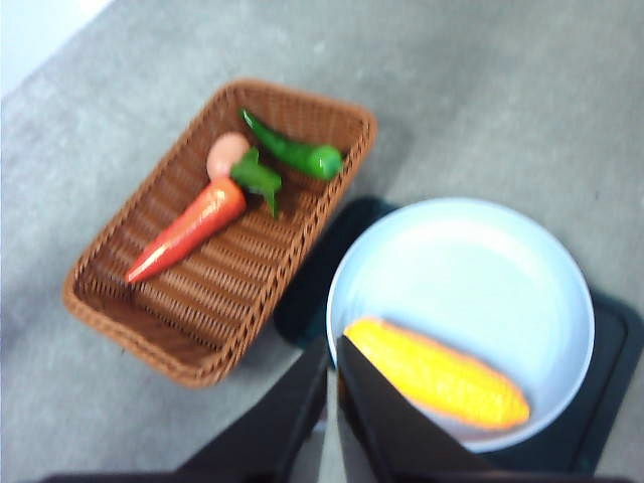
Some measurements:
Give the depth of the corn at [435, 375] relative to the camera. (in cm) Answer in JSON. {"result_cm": 32.3}
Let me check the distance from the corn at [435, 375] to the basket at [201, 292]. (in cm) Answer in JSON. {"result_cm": 23.2}
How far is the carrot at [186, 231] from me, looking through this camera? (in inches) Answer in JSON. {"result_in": 17.2}
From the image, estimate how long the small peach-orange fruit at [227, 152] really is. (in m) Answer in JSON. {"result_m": 0.056}
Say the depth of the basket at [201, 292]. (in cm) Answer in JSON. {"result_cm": 43.5}
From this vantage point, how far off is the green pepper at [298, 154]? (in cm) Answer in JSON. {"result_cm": 44.3}
